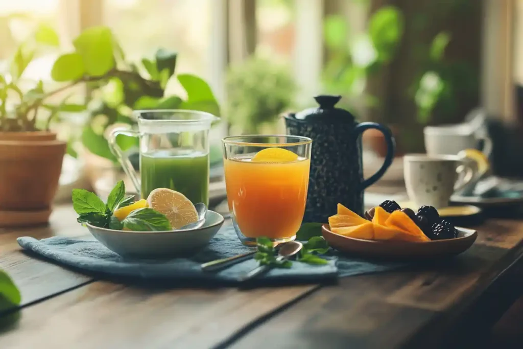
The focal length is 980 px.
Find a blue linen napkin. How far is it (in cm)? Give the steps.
Position in the image: (190, 267)
Edge pixels: (20, 243), (401, 264)
Span in the image = √((401 - 20)² + (264 - 243)²) = 382 px
Real span ≈ 35.4 cm
Depth = focal length × real span / span in the image = 980 × 35.4 / 382 = 90.8 cm
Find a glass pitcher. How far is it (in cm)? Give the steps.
Position in the image: (170, 152)
Edge pixels: (117, 129), (209, 178)
Span in the image = √((209 - 117)² + (178 - 129)²) = 104 px
Real span ≈ 11.5 cm
Depth = focal length × real span / span in the image = 980 × 11.5 / 104 = 108.4 cm
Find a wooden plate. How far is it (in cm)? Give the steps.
Position in the image: (401, 246)
Edge pixels: (327, 241), (470, 246)
Span in the image = √((470 - 327)² + (246 - 241)²) = 143 px
Real span ≈ 13.7 cm
Depth = focal length × real span / span in the image = 980 × 13.7 / 143 = 93.9 cm
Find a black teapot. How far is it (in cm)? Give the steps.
Position in the image: (335, 157)
Edge pixels: (329, 96), (335, 212)
Span in the image = √((335 - 329)² + (212 - 96)²) = 116 px
Real span ≈ 12.9 cm
Depth = focal length × real span / span in the image = 980 × 12.9 / 116 = 109.0 cm
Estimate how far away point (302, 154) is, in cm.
99.6
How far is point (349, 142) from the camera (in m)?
1.09
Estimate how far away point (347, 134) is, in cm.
109.1
